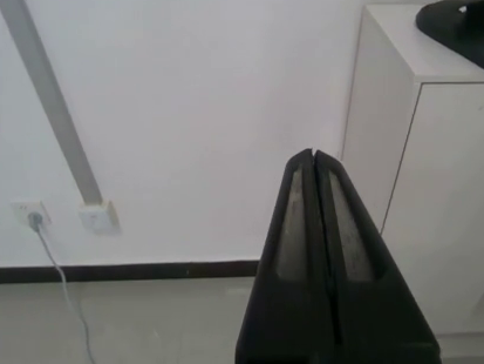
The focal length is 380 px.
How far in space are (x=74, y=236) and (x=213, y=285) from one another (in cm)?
35.8

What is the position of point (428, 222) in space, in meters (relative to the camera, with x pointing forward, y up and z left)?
(0.529, -0.059, -0.269)

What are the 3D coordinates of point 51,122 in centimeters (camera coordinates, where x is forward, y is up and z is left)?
(71.4, 10.6, 33.8)

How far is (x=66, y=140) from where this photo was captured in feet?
2.442

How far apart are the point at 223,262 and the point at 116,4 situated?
0.637 meters

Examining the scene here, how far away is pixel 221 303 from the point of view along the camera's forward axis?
0.986 m

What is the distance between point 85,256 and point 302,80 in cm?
68.7

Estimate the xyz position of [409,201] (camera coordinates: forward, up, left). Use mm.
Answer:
(497, -26, -226)

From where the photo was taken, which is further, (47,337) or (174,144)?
(47,337)

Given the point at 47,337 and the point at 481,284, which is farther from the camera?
the point at 47,337

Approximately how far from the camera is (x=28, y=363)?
920 mm

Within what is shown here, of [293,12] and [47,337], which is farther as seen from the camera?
[47,337]

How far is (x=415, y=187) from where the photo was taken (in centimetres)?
47.8

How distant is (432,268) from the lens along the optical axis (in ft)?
2.003

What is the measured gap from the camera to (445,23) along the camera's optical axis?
1.454 ft

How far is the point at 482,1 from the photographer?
431 mm

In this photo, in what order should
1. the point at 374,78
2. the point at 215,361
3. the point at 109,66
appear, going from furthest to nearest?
the point at 215,361, the point at 109,66, the point at 374,78

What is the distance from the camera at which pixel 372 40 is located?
53.6cm

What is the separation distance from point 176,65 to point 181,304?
60.7cm

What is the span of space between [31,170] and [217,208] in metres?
0.382

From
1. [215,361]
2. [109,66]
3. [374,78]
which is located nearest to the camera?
[374,78]

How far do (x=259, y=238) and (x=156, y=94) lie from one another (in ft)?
1.365

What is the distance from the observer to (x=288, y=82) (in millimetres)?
676
